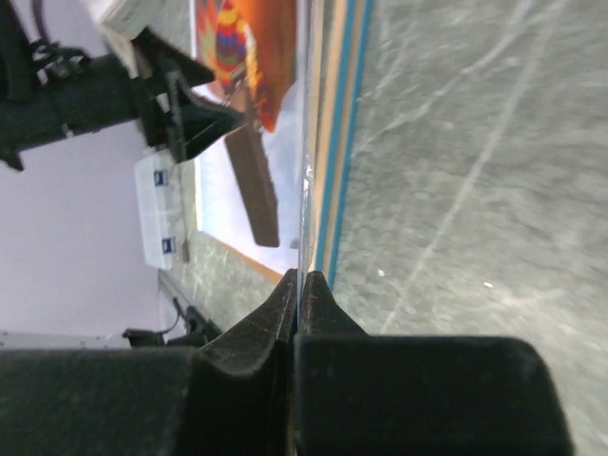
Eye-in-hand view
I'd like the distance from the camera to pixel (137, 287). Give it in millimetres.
902
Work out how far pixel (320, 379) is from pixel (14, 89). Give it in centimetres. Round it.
36
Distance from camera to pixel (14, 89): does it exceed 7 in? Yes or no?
Yes
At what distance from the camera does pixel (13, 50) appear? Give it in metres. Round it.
0.29
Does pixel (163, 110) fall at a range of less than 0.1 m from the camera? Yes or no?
No
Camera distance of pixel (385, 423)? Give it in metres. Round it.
0.03
